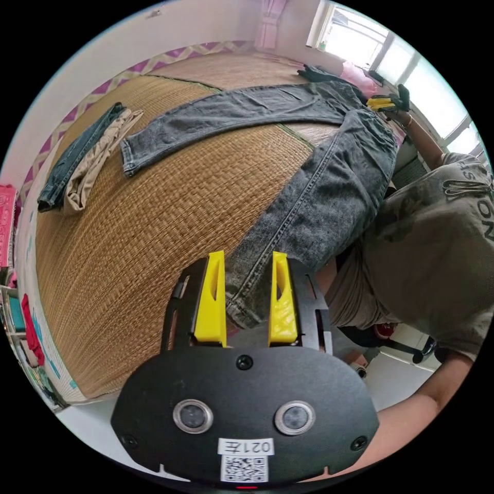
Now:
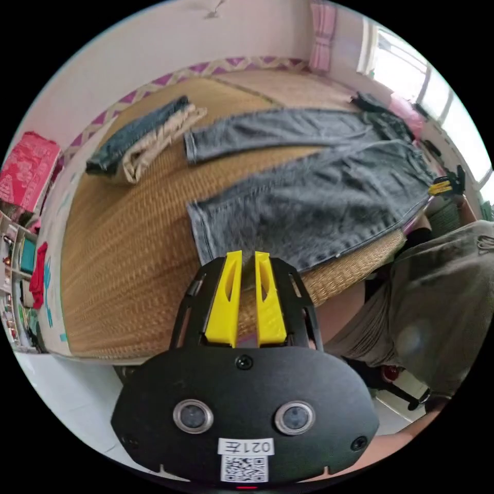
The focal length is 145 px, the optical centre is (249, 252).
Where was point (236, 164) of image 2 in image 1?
[174, 164]
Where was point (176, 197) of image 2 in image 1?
[122, 216]
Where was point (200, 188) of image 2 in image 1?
[141, 199]
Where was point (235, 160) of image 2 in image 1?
[173, 160]
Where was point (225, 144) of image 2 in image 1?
[161, 145]
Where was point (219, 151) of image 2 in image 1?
[155, 153]
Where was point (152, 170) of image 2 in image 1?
[95, 192]
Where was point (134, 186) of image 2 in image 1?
[83, 212]
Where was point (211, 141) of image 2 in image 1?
[147, 144]
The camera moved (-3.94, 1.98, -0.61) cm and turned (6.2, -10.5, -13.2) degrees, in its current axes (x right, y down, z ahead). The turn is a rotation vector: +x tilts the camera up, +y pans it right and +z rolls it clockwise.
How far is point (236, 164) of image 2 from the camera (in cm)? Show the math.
In image 1: (174, 164)
Lens distortion: too large to triangulate
Estimated depth ≈ 31.9 cm
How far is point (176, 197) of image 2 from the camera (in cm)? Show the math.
In image 1: (122, 216)
Lens distortion: too large to triangulate
Estimated depth ≈ 30.3 cm
